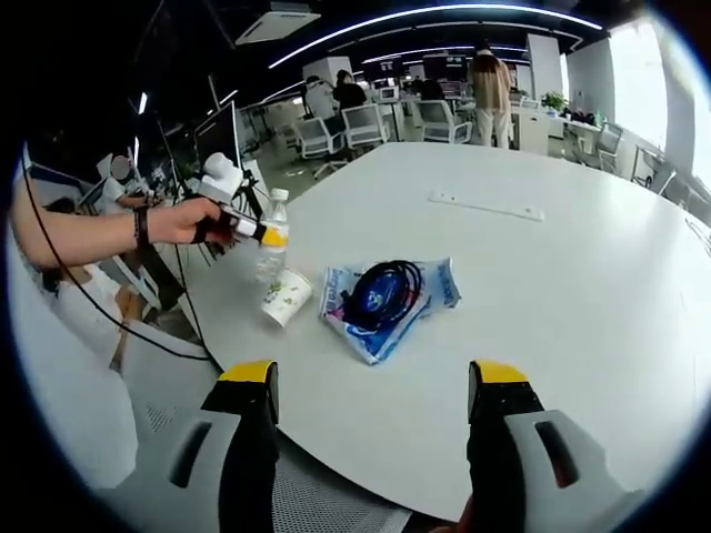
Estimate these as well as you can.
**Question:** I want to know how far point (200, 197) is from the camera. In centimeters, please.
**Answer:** 29.3 cm.

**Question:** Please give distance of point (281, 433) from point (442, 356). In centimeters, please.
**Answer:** 22.6 cm.

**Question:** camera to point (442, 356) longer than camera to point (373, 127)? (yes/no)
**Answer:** No.

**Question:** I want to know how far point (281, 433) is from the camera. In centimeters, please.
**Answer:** 21.5 cm.

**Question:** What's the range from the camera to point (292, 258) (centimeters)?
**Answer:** 49.1 cm.

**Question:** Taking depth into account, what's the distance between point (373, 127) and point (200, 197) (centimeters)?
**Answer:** 285.9 cm.

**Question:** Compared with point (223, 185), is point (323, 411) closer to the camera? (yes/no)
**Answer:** Yes.

